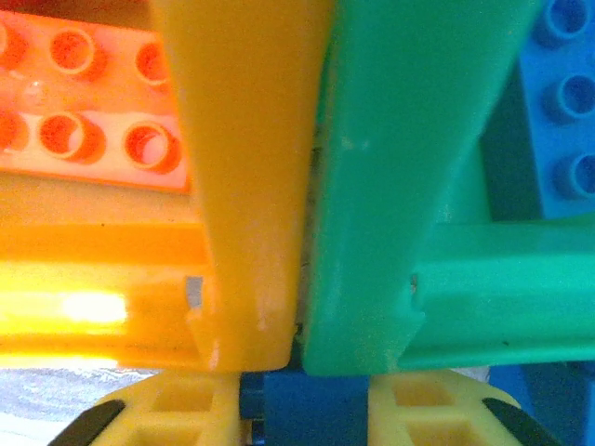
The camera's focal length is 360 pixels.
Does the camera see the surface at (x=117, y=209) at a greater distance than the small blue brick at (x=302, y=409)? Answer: yes
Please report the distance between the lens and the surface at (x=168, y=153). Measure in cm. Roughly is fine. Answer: 7 centimeters
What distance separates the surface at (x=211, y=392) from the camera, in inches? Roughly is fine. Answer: 3 inches
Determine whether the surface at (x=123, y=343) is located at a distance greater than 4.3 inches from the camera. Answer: no
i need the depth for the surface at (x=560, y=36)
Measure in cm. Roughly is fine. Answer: 7 centimeters
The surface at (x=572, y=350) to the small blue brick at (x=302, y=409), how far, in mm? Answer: 48 millimeters
